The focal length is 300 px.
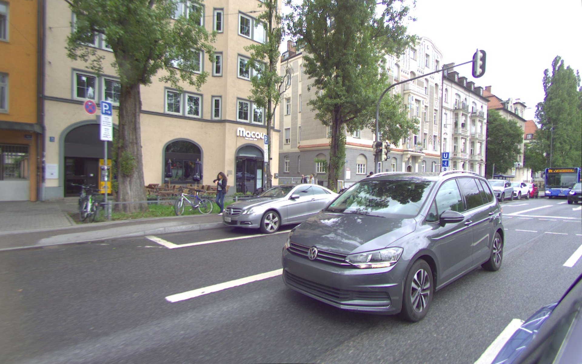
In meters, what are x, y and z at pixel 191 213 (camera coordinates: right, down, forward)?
(-3.64, 1.26, 11.43)

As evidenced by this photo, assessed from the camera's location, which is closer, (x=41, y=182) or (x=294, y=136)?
(x=41, y=182)

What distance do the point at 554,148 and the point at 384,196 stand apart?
243 ft

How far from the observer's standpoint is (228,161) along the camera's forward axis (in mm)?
21077

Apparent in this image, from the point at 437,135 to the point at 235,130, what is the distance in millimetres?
35173

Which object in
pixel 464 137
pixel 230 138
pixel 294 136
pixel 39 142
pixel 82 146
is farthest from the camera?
pixel 464 137

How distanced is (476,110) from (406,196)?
5729 cm

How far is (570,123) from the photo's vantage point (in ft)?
206

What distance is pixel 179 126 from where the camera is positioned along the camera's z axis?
65.3 feet

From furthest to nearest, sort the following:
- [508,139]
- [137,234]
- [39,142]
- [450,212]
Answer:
1. [508,139]
2. [39,142]
3. [137,234]
4. [450,212]

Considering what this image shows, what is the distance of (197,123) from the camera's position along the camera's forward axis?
20669 mm

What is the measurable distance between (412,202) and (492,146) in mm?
65328

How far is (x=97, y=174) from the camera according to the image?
17.6m

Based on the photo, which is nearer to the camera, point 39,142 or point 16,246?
point 16,246

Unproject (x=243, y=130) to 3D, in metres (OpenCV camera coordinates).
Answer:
(-3.17, -3.36, 21.74)

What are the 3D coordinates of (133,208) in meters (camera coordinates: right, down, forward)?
(-5.89, 1.11, 11.54)

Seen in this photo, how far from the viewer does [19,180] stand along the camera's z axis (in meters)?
15.1

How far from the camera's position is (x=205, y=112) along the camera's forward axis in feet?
68.9

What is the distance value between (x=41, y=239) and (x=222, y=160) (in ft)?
47.1

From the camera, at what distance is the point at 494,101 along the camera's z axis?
6724 centimetres

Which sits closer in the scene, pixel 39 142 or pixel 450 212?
pixel 450 212

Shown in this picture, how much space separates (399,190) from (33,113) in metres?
18.1

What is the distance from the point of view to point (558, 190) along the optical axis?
28.6 m
